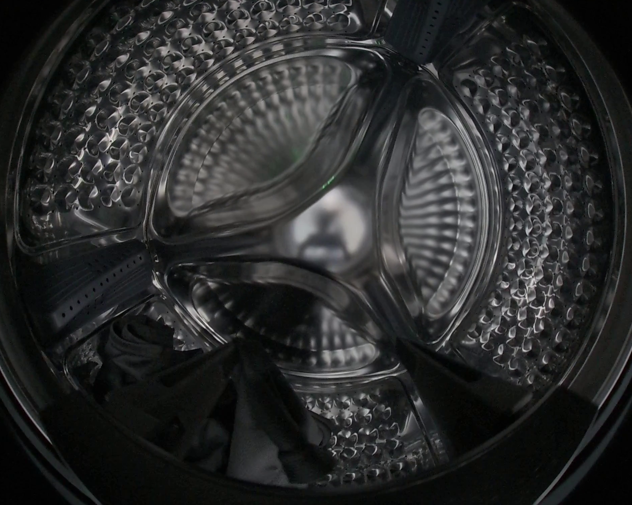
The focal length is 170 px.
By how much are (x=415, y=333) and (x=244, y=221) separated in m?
0.259

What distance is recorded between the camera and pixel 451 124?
6.12 inches

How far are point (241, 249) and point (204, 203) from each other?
0.254ft

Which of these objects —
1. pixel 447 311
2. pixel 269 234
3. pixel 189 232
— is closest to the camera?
pixel 269 234

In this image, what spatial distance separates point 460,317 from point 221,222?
355 millimetres

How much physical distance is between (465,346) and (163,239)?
17.95 inches

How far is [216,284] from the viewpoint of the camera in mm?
210

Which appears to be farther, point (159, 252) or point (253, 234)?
point (159, 252)

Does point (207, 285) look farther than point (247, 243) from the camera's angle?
Yes

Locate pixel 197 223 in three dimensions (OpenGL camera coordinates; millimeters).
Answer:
(-141, 35, -183)

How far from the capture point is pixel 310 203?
145mm

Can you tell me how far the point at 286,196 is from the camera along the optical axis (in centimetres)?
14.7

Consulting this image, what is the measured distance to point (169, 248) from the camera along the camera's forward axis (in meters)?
0.191

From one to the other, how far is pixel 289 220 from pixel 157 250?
0.670 ft

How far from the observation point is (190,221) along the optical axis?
18.6 cm

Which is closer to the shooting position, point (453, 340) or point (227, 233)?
point (227, 233)

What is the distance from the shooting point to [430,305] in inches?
8.33

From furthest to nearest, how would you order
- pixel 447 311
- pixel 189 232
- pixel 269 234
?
pixel 447 311 > pixel 189 232 > pixel 269 234

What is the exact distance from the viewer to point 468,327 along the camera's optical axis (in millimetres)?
195

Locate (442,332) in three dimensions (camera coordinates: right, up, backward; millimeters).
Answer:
(197, -125, -220)

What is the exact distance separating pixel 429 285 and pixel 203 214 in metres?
0.293

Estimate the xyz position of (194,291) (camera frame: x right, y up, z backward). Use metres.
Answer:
(-0.167, -0.054, -0.206)

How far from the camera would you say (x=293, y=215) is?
14.9 centimetres
